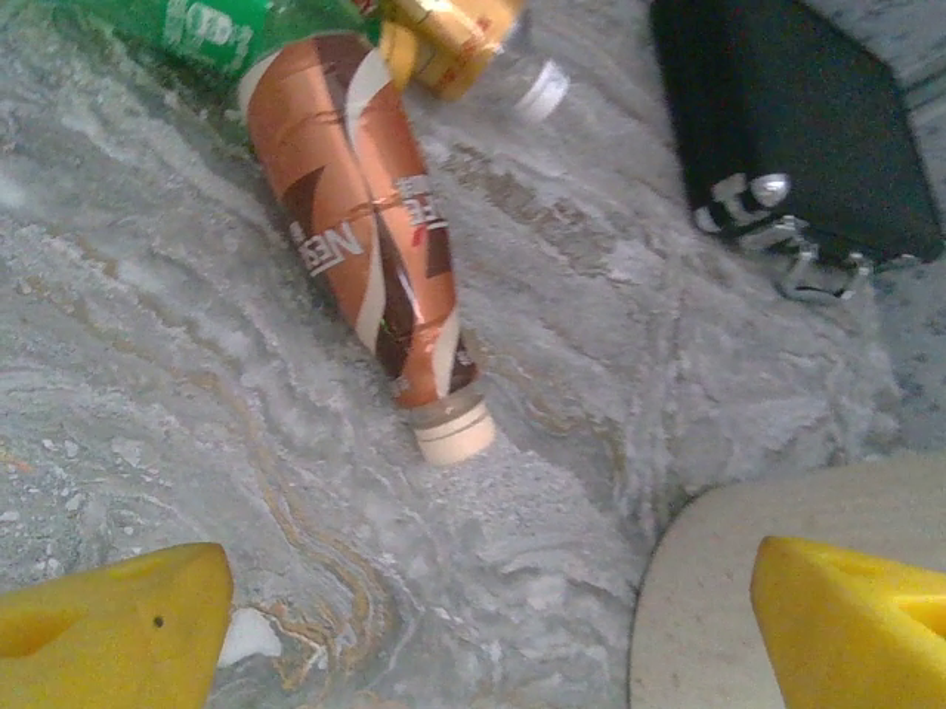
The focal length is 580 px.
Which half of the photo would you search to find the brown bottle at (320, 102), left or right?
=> Left
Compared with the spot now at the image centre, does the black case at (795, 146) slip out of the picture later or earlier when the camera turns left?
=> Earlier
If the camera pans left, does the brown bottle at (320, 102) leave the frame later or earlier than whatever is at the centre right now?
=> Later
